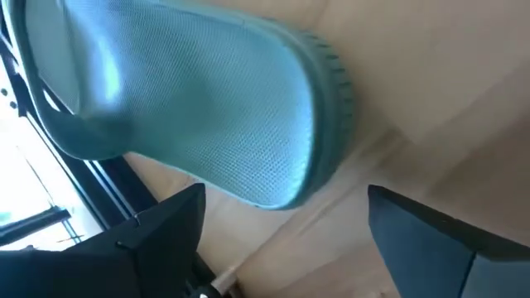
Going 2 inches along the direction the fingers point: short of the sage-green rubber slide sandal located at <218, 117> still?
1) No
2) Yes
1) No

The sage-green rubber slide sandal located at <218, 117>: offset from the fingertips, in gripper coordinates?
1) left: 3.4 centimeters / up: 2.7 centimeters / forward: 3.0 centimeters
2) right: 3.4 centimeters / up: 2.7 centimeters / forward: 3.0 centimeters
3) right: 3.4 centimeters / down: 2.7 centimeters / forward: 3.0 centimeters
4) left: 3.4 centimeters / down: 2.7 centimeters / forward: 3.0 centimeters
1) left: 3.4 centimeters / up: 2.7 centimeters / forward: 3.0 centimeters

